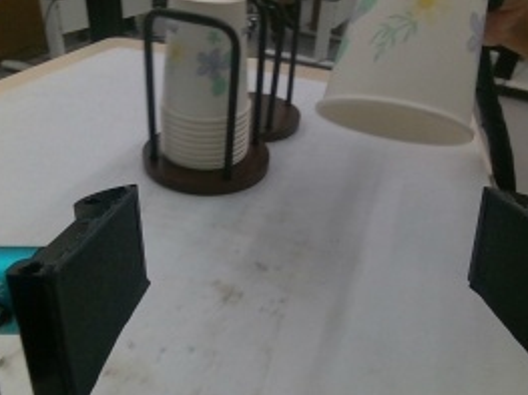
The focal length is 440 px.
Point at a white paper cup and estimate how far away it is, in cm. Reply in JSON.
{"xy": [400, 91], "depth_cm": 16.2}
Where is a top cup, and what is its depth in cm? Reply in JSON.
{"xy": [195, 81], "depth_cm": 31.0}
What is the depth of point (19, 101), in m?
0.45
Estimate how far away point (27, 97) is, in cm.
46.2
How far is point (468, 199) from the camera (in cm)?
37.8
